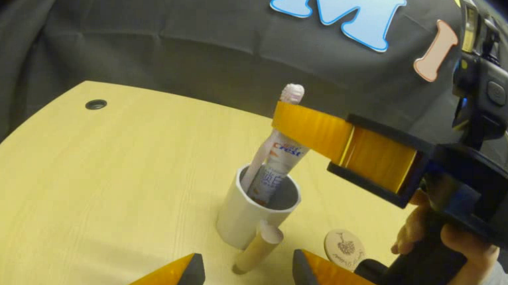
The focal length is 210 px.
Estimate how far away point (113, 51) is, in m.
0.473
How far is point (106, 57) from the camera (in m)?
0.482
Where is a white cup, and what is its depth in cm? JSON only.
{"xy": [241, 213], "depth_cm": 23.2}
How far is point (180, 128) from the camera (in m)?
0.472
